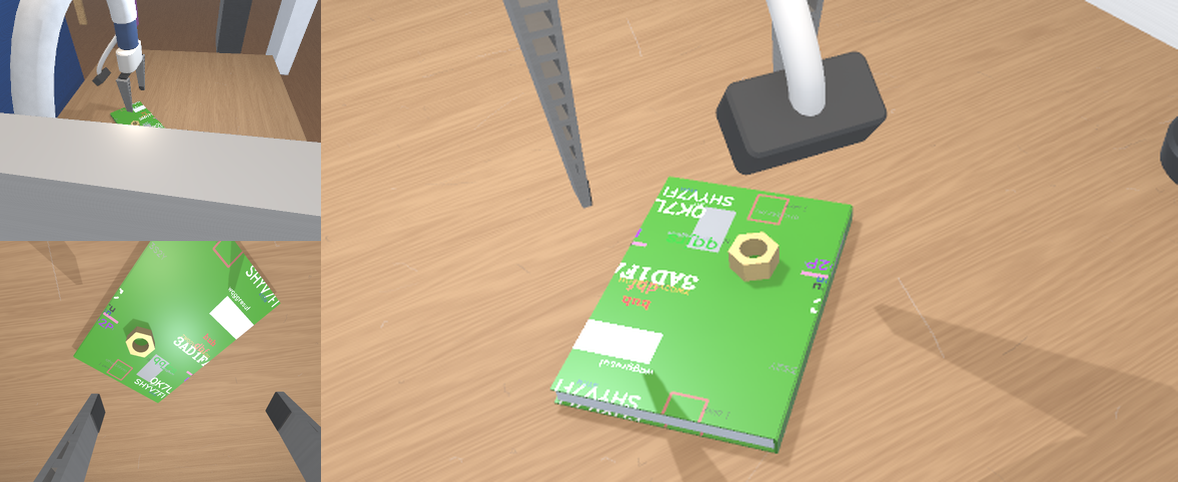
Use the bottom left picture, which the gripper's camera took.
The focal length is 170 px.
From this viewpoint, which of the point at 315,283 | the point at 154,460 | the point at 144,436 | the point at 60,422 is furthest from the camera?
the point at 154,460

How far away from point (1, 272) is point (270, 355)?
11.48 inches

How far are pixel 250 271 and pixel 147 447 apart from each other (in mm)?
322

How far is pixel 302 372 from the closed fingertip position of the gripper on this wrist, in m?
0.212

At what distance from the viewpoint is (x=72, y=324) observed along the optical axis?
18.2cm

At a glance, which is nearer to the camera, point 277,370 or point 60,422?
point 277,370

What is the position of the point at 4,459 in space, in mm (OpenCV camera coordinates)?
(-310, 194, 342)

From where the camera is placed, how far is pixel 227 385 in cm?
24.1

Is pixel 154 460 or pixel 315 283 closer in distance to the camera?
pixel 315 283

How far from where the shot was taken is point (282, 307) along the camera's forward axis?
6.99 inches

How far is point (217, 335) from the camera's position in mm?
180

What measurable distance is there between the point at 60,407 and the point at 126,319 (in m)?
0.185

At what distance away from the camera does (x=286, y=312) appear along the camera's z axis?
7.13 inches

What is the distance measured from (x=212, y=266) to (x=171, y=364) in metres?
0.106

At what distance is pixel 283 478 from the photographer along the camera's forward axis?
44.0cm

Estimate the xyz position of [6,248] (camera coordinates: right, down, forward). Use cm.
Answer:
(-12.7, -9.3, 14.2)

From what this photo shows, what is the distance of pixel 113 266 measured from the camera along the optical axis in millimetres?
152

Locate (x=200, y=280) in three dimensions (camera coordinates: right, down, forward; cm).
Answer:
(3.4, -7.0, 14.9)

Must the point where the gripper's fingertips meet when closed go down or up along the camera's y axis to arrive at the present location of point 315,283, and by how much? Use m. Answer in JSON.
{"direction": "up", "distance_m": 0.101}

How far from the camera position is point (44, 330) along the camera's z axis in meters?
0.185

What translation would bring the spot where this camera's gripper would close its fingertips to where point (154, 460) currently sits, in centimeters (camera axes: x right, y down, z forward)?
(-2.9, 18.5, 25.5)

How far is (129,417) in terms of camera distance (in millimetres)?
276

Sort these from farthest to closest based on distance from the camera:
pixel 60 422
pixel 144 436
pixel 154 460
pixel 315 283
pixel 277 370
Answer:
pixel 154 460
pixel 144 436
pixel 60 422
pixel 277 370
pixel 315 283

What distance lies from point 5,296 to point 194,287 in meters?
0.178

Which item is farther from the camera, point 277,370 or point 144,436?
point 144,436

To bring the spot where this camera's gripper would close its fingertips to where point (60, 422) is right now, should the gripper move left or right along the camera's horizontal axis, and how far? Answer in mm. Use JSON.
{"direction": "left", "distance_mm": 179}

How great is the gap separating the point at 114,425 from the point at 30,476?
289 mm
